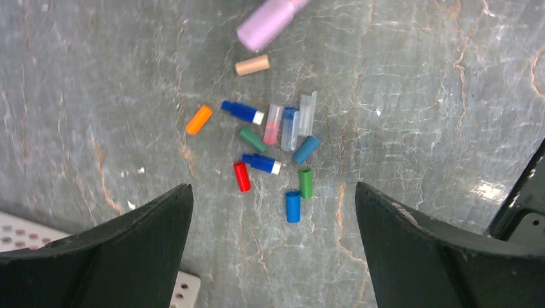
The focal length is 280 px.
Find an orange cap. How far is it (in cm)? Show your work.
Pixel: (203, 115)
Edges: (189, 133), (209, 107)
Size in the image = sqrt((209 - 189)^2 + (133 - 107)^2) = 33 px
Actual size: about 3.3 cm
Depth = focal length * actual size / size in the image = 280 * 3.3 / 33 = 28.0 cm
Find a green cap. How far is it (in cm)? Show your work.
Pixel: (250, 137)
Edges: (241, 129), (265, 149)
Size in the image = sqrt((265 - 241)^2 + (149 - 129)^2) = 31 px
Actual size: about 3.0 cm
Depth = focal length * actual size / size in the image = 280 * 3.0 / 31 = 27.1 cm
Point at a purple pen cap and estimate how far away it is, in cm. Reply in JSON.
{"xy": [259, 29], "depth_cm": 21.1}
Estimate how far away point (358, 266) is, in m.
0.32
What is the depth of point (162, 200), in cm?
11.5
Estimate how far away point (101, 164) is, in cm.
30.5
